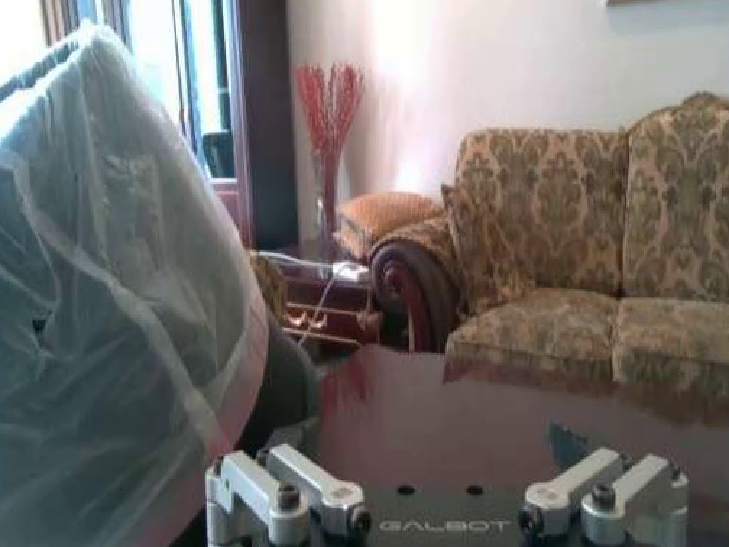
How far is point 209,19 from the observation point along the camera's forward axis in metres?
2.708

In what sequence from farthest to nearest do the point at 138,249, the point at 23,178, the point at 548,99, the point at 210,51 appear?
the point at 210,51
the point at 548,99
the point at 138,249
the point at 23,178

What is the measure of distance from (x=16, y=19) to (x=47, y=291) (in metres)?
3.832

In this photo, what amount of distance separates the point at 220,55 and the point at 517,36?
63.31 inches

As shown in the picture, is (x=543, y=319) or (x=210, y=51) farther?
(x=210, y=51)

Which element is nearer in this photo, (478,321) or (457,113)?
(478,321)

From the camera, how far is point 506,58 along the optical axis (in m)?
2.304

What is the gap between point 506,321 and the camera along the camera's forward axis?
1587mm

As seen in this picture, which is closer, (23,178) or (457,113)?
(23,178)

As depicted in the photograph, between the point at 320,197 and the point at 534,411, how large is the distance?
1945mm

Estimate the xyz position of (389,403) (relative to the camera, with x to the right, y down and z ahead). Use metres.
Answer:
(0.057, 0.210, 1.016)

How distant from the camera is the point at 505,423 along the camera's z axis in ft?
3.002

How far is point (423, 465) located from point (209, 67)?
245.4 centimetres

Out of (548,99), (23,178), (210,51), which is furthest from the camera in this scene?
(210,51)

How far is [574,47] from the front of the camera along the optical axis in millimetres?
2140

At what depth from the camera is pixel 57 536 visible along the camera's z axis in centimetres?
24.4

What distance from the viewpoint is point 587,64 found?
212.1 centimetres

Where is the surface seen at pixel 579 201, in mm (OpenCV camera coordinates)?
(910, -228, 1918)

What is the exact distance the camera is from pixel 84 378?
23.5 cm

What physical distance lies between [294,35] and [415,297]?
1.788 meters

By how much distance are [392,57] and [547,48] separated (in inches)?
32.94

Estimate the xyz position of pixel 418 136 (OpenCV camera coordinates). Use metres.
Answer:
(0.305, -0.569, 2.597)

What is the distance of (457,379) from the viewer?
111.3 centimetres
